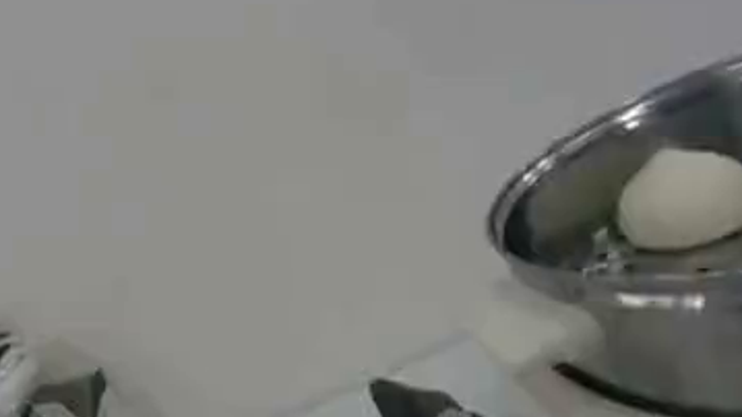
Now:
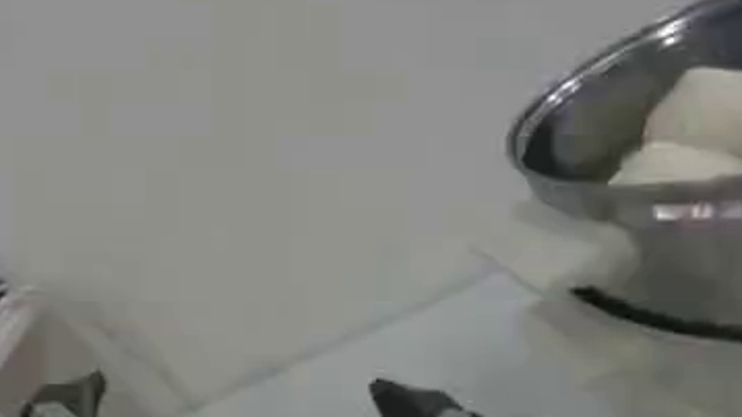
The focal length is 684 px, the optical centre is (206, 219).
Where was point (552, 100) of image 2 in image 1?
[528, 178]
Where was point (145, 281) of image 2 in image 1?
[147, 334]
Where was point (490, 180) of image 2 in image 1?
[480, 239]
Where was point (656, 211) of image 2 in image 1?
[621, 298]
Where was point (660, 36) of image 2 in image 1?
[627, 118]
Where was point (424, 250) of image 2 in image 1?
[417, 306]
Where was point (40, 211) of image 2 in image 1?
[45, 266]
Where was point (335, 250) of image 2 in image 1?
[331, 305]
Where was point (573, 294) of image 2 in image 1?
[549, 365]
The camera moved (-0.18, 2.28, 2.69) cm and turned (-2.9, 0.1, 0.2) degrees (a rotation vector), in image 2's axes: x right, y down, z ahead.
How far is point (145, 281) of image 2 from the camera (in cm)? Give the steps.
Same point in image 1: (147, 334)
Lens distortion: small
With the camera's turn undone = (147, 334) rotated by (2.9, -0.1, -0.2) degrees = (147, 299)
Disparity in y = 299 - 281 = 18 px
Pixels from centre = 299 - 219 = 80 px
Depth = (focal length * move down - pixels from centre * move ahead) / disparity = (684 * 2.28 - 80 * 2.69) / 18 = (1559.52 - 215.2) / 18 = 1344.32 / 18 = 74.7 cm
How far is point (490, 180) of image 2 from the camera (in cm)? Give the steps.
Same point in image 1: (480, 239)
Lens distortion: small
With the camera's turn undone = (480, 239) rotated by (2.9, -0.1, -0.2) degrees = (479, 203)
Disparity in y = 203 - 180 = 23 px
Pixels from centre = 203 - 219 = -16 px
Depth = (focal length * move down - pixels from centre * move ahead) / disparity = (684 * 2.28 - (-16) * 2.69) / 23 = (1559.52 - (-43.04)) / 23 = 1602.56 / 23 = 69.7 cm
